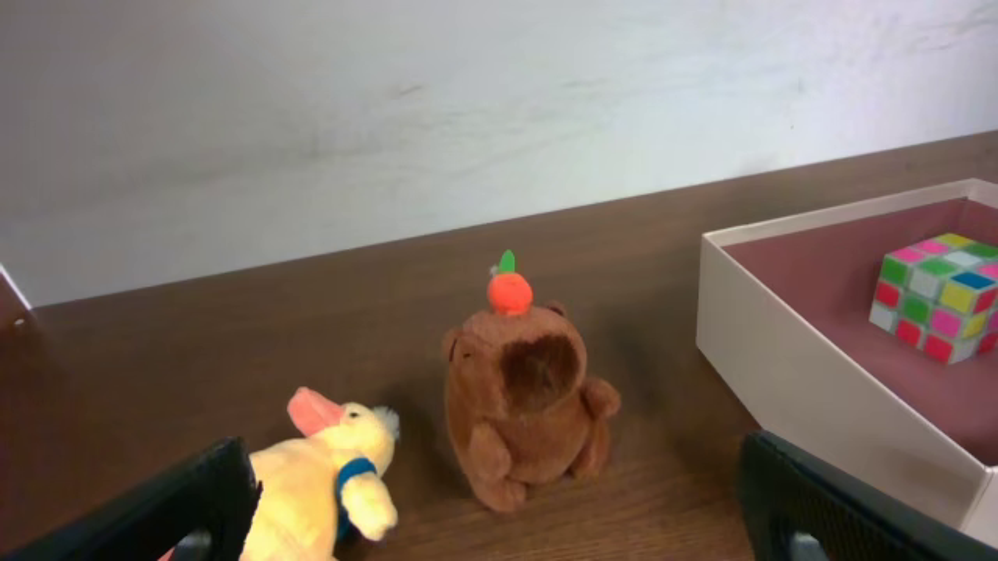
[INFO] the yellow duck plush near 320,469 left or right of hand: left
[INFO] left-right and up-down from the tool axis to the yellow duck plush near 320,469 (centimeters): 9 left, 13 down
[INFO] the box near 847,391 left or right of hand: right
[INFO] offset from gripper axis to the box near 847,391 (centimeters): 16 right, 7 down
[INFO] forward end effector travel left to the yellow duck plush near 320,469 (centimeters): 12
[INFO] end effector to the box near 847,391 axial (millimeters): 109
